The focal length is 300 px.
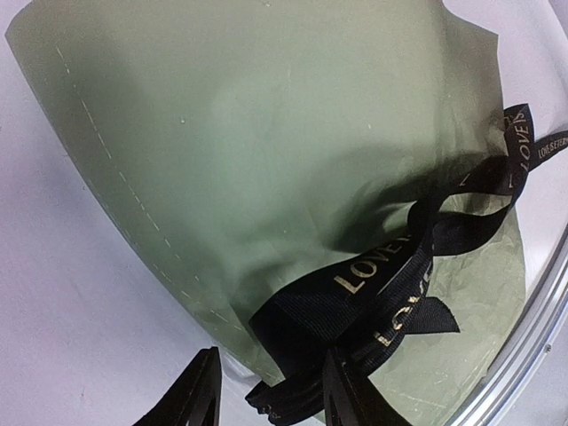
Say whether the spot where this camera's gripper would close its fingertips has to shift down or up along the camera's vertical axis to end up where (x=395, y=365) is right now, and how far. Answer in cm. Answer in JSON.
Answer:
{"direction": "down", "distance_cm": 3.5}

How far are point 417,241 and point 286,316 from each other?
0.192ft

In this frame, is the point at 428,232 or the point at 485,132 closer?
the point at 428,232

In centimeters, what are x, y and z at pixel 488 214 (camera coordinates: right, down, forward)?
(11.9, 0.4, 14.1)

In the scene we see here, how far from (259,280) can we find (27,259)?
0.399 feet

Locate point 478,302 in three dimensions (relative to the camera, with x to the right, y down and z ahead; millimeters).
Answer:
(124, 58, 151)

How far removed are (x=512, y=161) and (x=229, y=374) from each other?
20.5cm

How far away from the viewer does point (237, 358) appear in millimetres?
119

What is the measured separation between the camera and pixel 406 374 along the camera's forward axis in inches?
5.66

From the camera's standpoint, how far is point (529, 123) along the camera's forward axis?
0.485 feet

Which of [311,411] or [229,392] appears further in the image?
[229,392]

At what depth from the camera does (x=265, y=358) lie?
0.12 metres

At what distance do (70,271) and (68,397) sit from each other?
0.08m

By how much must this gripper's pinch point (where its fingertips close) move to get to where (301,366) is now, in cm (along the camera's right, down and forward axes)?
(0.8, 0.3, 0.0)

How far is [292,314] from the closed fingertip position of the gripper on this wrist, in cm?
1.7

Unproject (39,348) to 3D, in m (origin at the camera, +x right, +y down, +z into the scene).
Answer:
(-0.130, 0.077, 0.117)

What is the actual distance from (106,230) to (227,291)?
0.07 meters

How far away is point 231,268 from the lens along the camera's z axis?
11.4cm

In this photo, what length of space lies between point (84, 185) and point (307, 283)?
0.11 m

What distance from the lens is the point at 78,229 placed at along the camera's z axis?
0.13 metres

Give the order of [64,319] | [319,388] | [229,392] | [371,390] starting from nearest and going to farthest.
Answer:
1. [371,390]
2. [319,388]
3. [64,319]
4. [229,392]

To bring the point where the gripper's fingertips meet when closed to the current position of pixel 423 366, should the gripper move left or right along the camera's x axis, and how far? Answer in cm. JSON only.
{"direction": "right", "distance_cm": 8.6}

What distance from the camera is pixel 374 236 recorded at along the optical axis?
133mm

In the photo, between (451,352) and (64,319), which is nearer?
(64,319)

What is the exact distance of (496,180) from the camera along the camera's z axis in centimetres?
14.1

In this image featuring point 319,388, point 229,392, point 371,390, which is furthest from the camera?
point 229,392

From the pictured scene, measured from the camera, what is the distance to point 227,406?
146 millimetres
